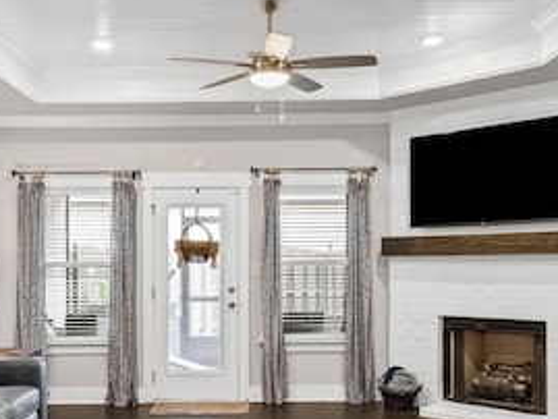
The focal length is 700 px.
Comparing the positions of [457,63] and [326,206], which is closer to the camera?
[457,63]

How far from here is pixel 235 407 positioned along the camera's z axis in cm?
619

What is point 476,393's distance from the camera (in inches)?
240

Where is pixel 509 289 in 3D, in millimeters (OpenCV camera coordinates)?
(1916, 677, 5802)

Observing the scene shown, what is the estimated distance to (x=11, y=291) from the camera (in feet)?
21.3

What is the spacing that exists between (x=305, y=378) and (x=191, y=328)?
1191 millimetres

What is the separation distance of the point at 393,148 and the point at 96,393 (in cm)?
363

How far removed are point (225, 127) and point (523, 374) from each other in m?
3.49

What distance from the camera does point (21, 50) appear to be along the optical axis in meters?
5.59

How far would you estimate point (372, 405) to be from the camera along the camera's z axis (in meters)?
6.31

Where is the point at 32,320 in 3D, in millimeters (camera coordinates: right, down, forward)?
(-2303, 1042, 6373)

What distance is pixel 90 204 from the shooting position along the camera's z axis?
262 inches

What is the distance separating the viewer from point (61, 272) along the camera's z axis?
663 centimetres

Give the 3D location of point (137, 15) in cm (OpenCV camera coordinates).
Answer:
(-95, -129, 476)

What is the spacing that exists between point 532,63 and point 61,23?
3378 mm

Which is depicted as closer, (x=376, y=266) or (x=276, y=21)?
(x=276, y=21)

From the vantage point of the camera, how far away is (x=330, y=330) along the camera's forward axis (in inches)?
263

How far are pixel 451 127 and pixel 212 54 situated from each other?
2.18 metres

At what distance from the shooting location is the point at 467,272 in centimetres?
604

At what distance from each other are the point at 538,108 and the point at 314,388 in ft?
10.4
